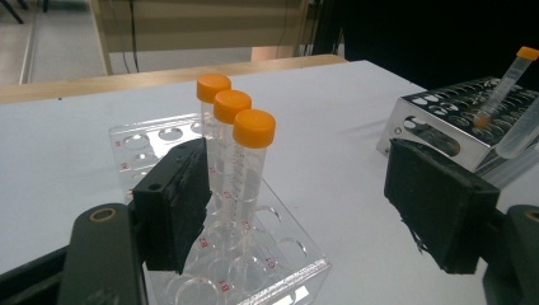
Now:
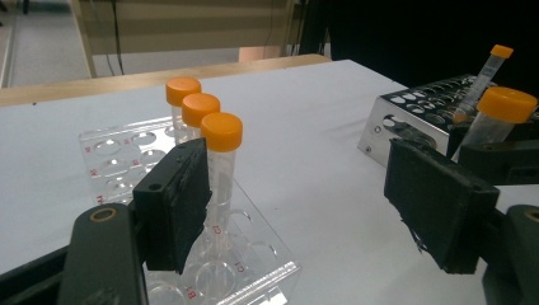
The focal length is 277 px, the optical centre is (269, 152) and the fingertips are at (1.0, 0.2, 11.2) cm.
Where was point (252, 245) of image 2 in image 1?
[281, 242]
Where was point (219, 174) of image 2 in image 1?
[247, 171]
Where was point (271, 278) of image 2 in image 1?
[302, 275]
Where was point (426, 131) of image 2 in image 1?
[449, 134]
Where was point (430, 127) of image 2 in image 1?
[454, 130]
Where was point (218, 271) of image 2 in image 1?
[248, 265]
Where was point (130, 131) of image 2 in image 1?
[157, 127]
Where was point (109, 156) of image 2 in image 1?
[138, 151]
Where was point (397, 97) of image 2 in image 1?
[418, 98]
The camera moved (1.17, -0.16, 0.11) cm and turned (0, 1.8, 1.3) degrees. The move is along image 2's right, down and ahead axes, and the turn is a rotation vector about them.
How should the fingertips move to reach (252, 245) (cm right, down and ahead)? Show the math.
Match in image 1: (281, 242)
Lens distortion: small
Corrected for the turn = (281, 242) rotated by (0, -1.8, -1.3) degrees = (274, 242)
Disparity in x = 274 - 252 = 22 px
Pixels from centre = 274 - 269 = 5 px
Depth = (focal length · move right - pixels from centre · move ahead) / disparity = (277 · 1.17 - 5 · 0.11) / 22 = (324.09 - 0.55) / 22 = 323.54 / 22 = 14.7 cm
Right of the camera = (x - centre x) · depth / focal length = (252 - 269) · 14.7 / 277 = -0.9 cm
Down from the camera = (y - centre y) · depth / focal length = (245 - 152) · 14.7 / 277 = 4.9 cm
From the fingertips = (right, down, depth) - fingertips = (-0.9, 4.9, 14.7) - (1.0, 0.2, 11.2) = (-1.9, 4.7, 3.5) cm
Between the fingers? no
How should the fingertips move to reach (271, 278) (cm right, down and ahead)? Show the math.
Match in image 1: (302, 275)
Lens distortion: small
Corrected for the turn = (302, 275) rotated by (0, -1.8, -1.3) degrees = (296, 274)
Disparity in x = 296 - 271 = 25 px
Pixels from centre = 296 - 269 = 27 px
Depth = (focal length · move right - pixels from centre · move ahead) / disparity = (277 · 1.17 - 27 · 0.11) / 25 = (324.09 - 2.97) / 25 = 321.12 / 25 = 12.8 cm
Right of the camera = (x - centre x) · depth / focal length = (271 - 269) · 12.8 / 277 = 0.1 cm
Down from the camera = (y - centre y) · depth / focal length = (278 - 152) · 12.8 / 277 = 5.8 cm
From the fingertips = (right, down, depth) - fingertips = (0.1, 5.8, 12.8) - (1.0, 0.2, 11.2) = (-0.9, 5.6, 1.6) cm
Between the fingers? no
